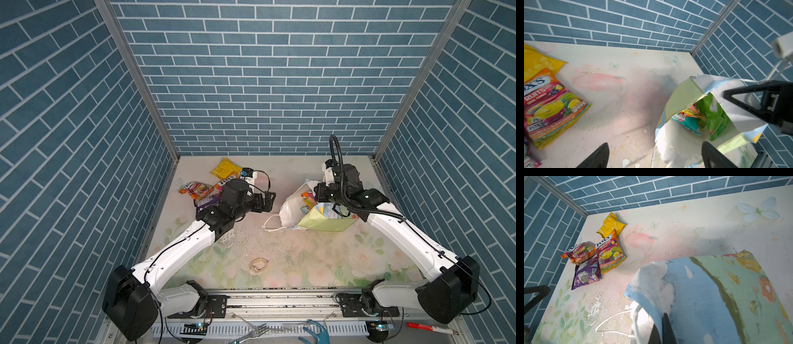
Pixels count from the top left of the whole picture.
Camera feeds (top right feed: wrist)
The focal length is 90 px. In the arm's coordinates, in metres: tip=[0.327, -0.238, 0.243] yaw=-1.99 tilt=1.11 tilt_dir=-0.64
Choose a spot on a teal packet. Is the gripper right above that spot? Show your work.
Teal packet: pixel (689, 123)
Where the gripper would land: (621, 156)
Error right in the picture ≈ 0.226 m
Error up in the picture ≈ 0.096 m
Picture right, in the arm's axes = (cos(yaw), sin(yaw)) = (cos(-1.99), sin(-1.99)) = (-0.407, -0.913)
Picture up, in the arm's axes = (-sin(yaw), cos(yaw)) = (0.913, -0.407)
Move = error right · picture right + error up · picture up = 0.226 · (-0.407, -0.913) + 0.096 · (0.913, -0.407) = (-0.004, -0.245) m
New position = tip + move = (0.327, -0.238) + (-0.004, -0.245) = (0.323, -0.483) m
Length of the move = √((-0.004)² + (-0.245)²) = 0.245 m
Lined up (within 0.02 m)? 0.245 ≥ 0.02, so no
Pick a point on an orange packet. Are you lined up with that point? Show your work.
Orange packet: pixel (691, 111)
Where the gripper would land: (621, 156)
Error right in the picture ≈ 0.210 m
Error up in the picture ≈ 0.124 m
Picture right, in the arm's axes = (cos(yaw), sin(yaw)) = (cos(-1.99), sin(-1.99)) = (-0.407, -0.913)
Picture up, in the arm's axes = (-sin(yaw), cos(yaw)) = (0.913, -0.407)
Move = error right · picture right + error up · picture up = 0.210 · (-0.407, -0.913) + 0.124 · (0.913, -0.407) = (0.028, -0.242) m
New position = tip + move = (0.327, -0.238) + (0.028, -0.242) = (0.355, -0.480) m
Length of the move = √(0.028² + (-0.242)²) = 0.244 m
Lined up (within 0.02 m)? 0.244 ≥ 0.02, so no
